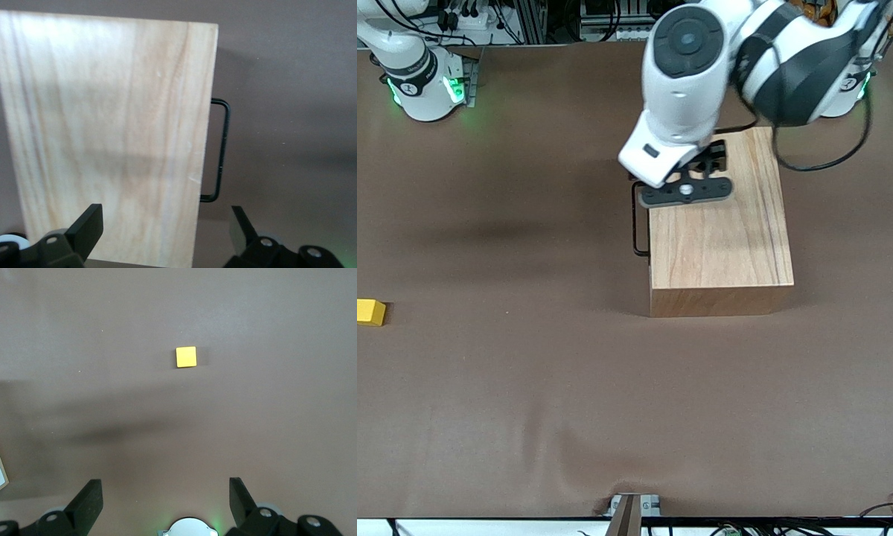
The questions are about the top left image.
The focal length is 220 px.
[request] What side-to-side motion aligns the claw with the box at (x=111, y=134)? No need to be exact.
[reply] Left by 8 centimetres.
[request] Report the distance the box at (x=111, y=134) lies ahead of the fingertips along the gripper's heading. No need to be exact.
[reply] 11 centimetres.
